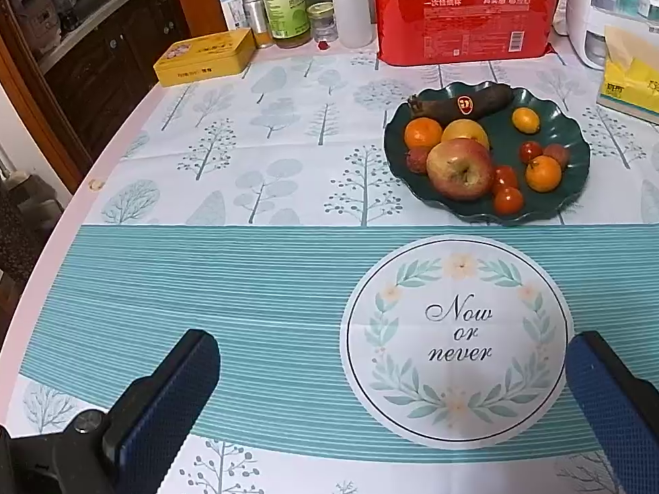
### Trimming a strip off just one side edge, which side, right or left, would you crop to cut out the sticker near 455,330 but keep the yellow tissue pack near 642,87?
Left

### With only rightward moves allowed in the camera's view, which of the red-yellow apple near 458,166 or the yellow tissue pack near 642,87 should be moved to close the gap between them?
The red-yellow apple

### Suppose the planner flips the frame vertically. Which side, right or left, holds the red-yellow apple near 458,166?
Right

